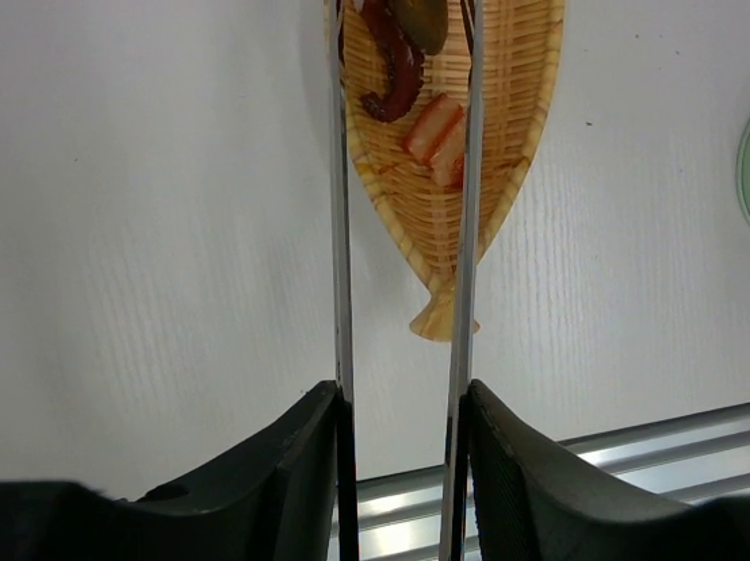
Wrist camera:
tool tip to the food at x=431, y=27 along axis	17.4cm
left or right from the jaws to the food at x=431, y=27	right
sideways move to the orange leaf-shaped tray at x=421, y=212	right by 1.0cm
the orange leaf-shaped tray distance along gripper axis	12.5cm
